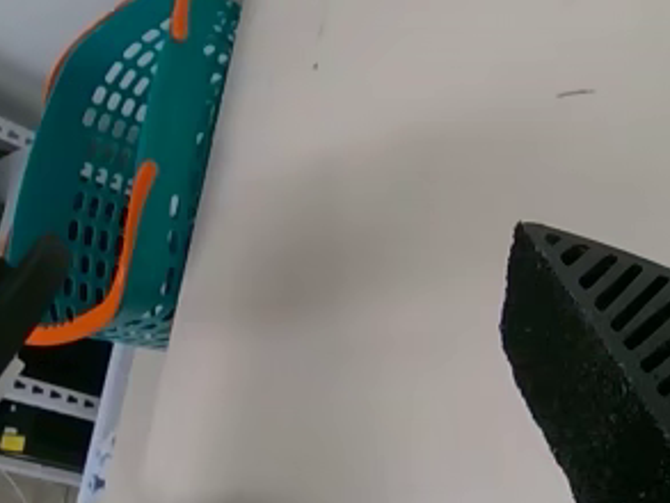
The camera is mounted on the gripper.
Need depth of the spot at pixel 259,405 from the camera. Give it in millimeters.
It's about 636 mm away.
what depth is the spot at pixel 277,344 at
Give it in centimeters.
I'd estimate 64 cm.
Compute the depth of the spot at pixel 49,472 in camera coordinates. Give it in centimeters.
Maybe 161 cm.
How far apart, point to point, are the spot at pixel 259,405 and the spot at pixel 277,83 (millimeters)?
My estimate is 281 mm.
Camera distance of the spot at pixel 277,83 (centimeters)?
Depth: 76 cm.
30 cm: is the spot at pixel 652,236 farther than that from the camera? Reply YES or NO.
YES.
